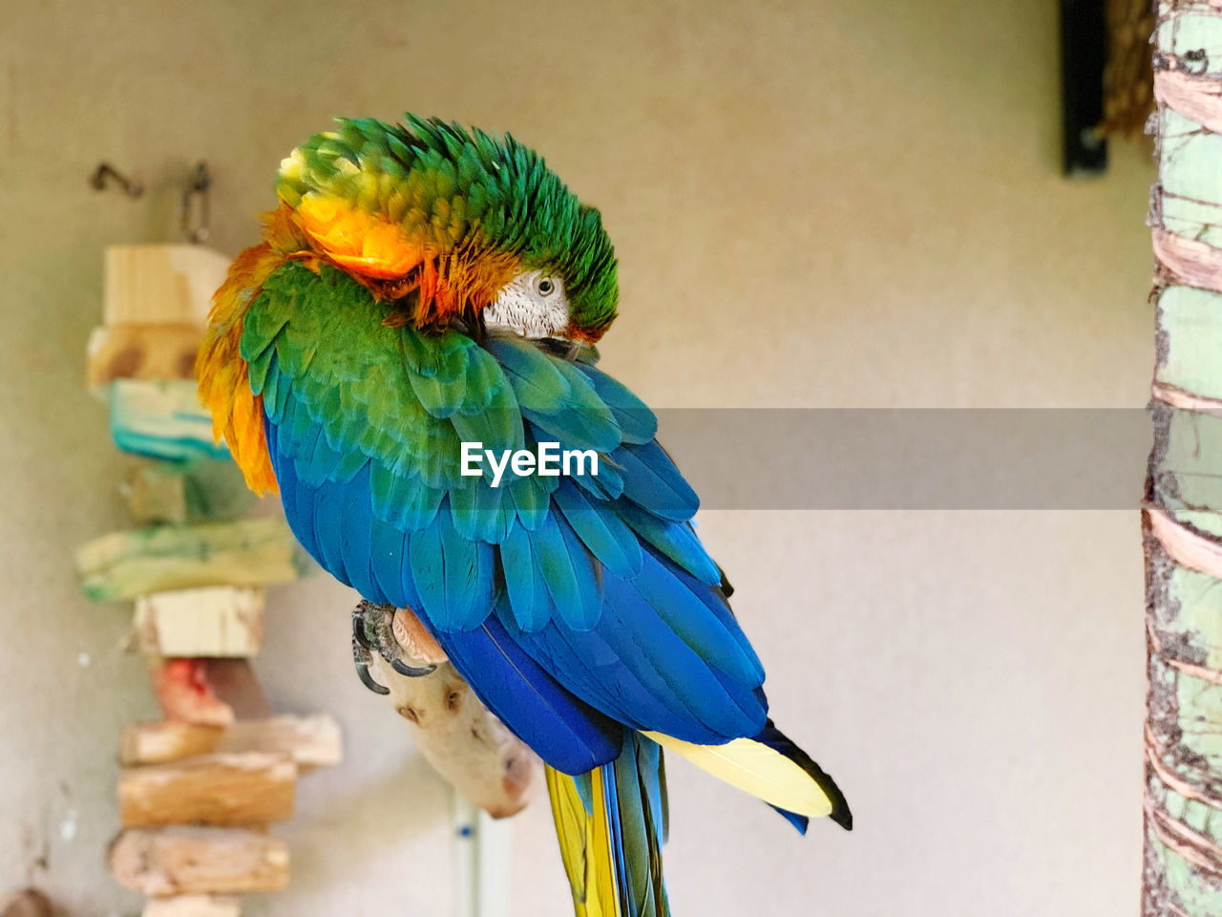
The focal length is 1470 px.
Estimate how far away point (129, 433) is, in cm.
77.3
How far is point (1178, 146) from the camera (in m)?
0.401
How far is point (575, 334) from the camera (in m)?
0.515
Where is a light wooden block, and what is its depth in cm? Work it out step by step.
Position in the image: (188, 558)
Edge pixels: (76, 567), (296, 548)
Size in the image = sqrt((296 - 76)^2 + (567 - 548)^2) = 221 px
Real size ≈ 12.0 cm
Distance from the camera = focal length * real size / size in the image = 1470 * 12.0 / 221 = 79.8 cm
